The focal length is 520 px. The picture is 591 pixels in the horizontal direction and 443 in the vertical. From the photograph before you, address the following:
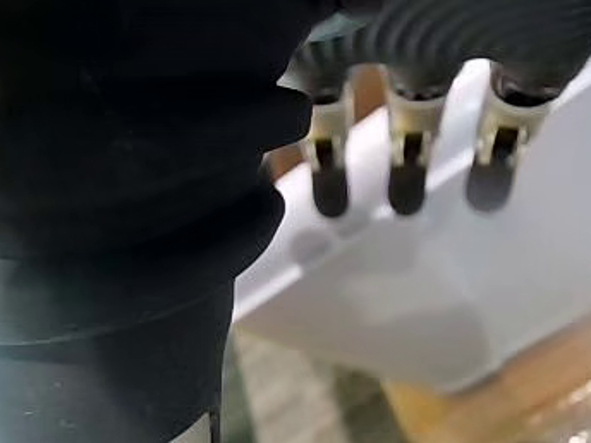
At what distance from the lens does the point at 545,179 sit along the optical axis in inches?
10.07

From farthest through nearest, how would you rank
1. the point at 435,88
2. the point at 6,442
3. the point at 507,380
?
the point at 507,380, the point at 435,88, the point at 6,442

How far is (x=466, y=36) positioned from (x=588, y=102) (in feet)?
0.494

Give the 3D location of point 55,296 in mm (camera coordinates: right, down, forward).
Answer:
(-25, 8, 57)

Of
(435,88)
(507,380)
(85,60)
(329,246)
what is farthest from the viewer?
(507,380)

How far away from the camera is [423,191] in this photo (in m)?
0.171

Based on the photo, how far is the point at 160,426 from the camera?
0.078m

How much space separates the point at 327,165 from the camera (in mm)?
156

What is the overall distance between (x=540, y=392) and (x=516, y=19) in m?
0.533

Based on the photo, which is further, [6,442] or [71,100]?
[6,442]

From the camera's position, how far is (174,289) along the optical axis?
63 mm

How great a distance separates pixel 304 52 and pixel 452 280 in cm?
23.3

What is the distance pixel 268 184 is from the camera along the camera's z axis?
0.076 m

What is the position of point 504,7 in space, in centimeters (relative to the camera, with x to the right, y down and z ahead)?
(3.5, -3.6, 8.8)

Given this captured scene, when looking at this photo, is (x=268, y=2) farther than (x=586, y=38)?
No

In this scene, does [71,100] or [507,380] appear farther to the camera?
[507,380]

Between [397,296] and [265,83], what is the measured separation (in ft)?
0.798

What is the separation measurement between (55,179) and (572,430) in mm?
602

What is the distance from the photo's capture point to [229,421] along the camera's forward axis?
734mm

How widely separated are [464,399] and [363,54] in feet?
1.639

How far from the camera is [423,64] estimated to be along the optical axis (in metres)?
0.107

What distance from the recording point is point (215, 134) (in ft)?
0.193

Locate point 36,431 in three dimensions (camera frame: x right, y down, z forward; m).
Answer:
(-0.035, 0.029, 0.073)
